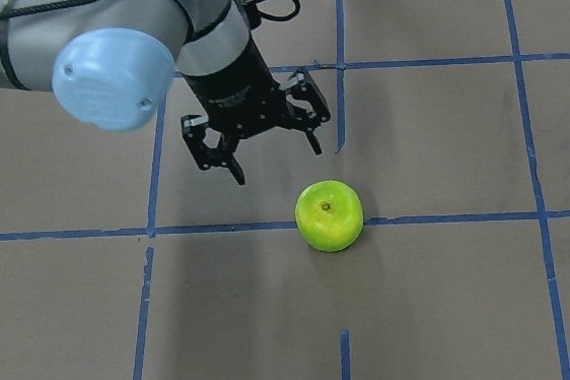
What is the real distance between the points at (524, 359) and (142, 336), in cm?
44.3
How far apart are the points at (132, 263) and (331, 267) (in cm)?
24.5
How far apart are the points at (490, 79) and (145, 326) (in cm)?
55.1
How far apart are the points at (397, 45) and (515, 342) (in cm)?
44.5
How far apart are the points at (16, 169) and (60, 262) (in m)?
0.160
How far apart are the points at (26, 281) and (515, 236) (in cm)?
60.3
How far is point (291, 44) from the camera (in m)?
1.001
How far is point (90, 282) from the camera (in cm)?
87.1
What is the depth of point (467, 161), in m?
0.909
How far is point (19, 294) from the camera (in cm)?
86.8
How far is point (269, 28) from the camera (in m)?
1.021
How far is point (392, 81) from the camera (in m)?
0.970
